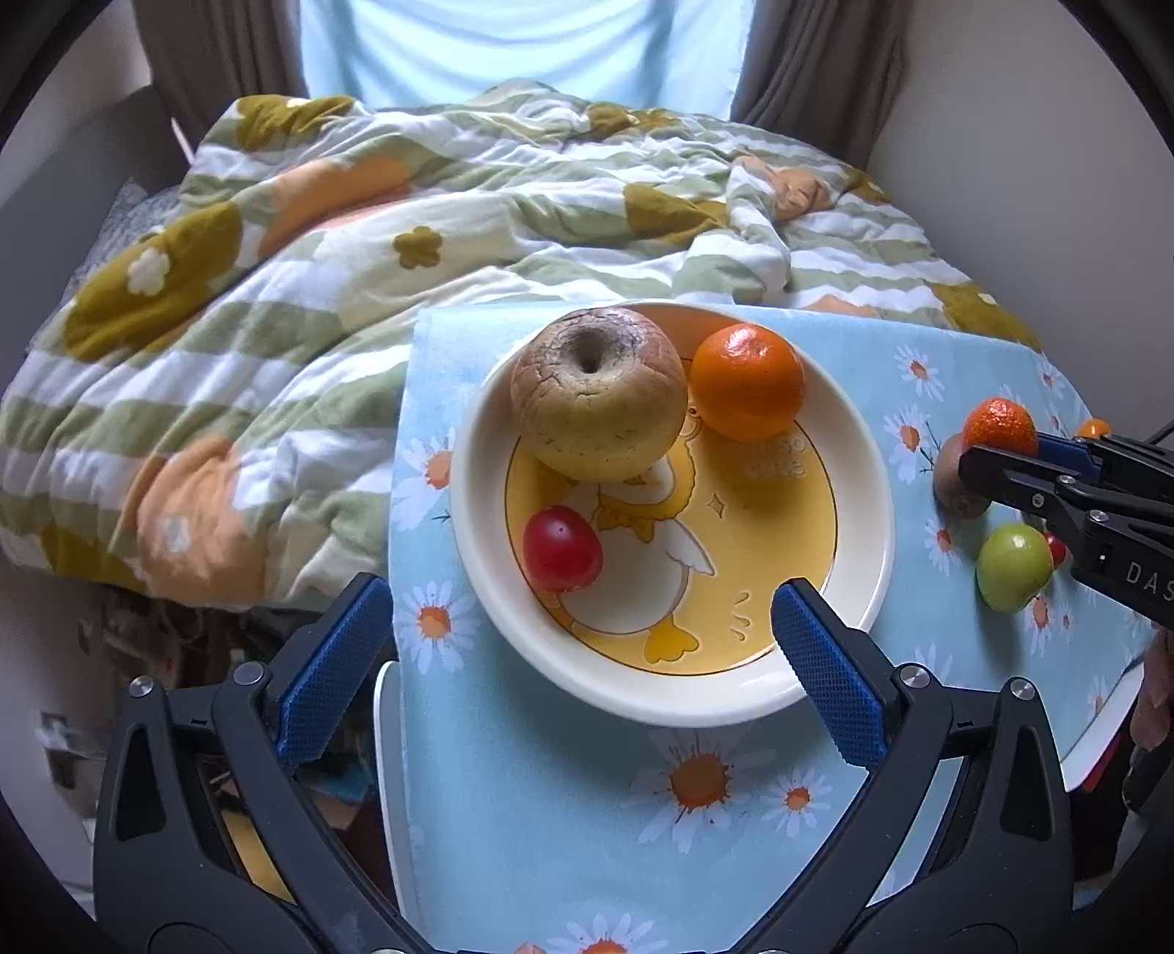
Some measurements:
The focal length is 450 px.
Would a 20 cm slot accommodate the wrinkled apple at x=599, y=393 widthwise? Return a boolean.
True

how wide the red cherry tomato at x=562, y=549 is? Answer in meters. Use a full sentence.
In reality, the red cherry tomato at x=562, y=549 is 0.030 m wide.

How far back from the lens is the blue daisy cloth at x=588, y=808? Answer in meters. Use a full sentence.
The blue daisy cloth at x=588, y=808 lies at roughly 0.138 m from the camera.

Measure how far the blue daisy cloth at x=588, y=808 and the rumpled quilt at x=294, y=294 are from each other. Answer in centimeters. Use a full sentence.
The segment joining the blue daisy cloth at x=588, y=808 and the rumpled quilt at x=294, y=294 has a length of 58.5 cm.

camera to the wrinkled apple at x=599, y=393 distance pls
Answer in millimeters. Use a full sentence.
From the viewpoint of this photo, the wrinkled apple at x=599, y=393 is 156 mm away.

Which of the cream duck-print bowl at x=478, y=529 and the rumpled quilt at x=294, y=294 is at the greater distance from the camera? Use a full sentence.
When the cream duck-print bowl at x=478, y=529 and the rumpled quilt at x=294, y=294 are compared by camera distance, the farther is the rumpled quilt.

